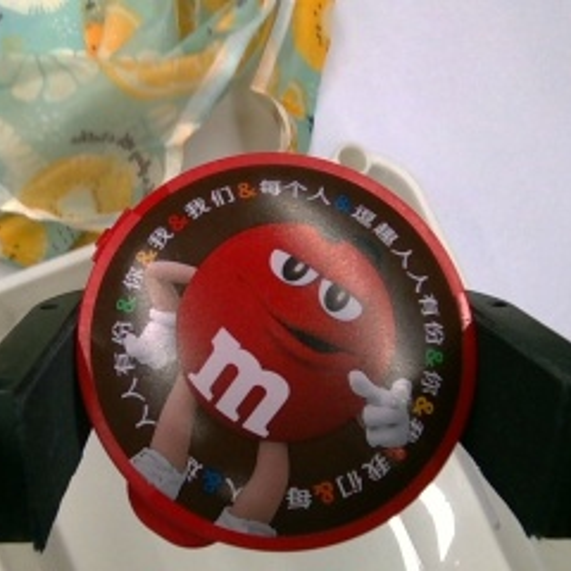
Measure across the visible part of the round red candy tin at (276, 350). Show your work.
Physical size ≈ 6.4 cm
Opposite edges: (79, 350), (472, 350)
Apparent size = 472 - 79 = 393 px
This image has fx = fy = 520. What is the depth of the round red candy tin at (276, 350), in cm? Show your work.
Distance from the camera = focal length · physical size / apparent size = 520 · 6.4 / 393 = 8.5 cm
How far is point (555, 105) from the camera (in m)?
0.288
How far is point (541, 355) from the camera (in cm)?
7.2
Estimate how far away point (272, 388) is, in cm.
8.2
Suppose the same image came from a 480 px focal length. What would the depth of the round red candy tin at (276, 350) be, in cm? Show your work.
Distance from the camera = focal length · physical size / apparent size = 480 · 6.4 / 393 = 7.8 cm
